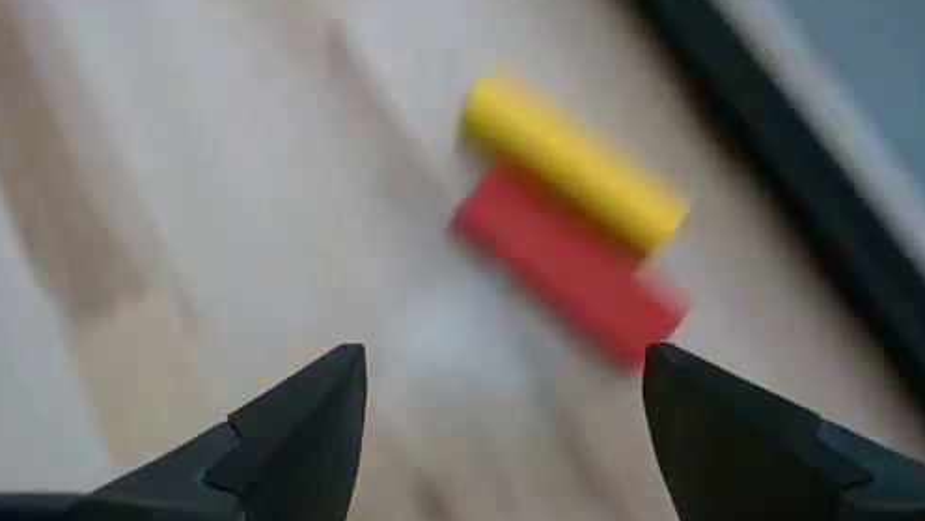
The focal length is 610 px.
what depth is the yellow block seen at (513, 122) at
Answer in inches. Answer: 7.4 inches from the camera.
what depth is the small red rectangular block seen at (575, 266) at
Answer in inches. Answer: 7.4 inches from the camera.
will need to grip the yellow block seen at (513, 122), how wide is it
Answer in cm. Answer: Looks like 2.0 centimetres.
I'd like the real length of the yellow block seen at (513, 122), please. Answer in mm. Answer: close to 75 millimetres
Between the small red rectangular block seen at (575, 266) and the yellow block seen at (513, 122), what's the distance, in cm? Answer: It comes to 4.8 centimetres.
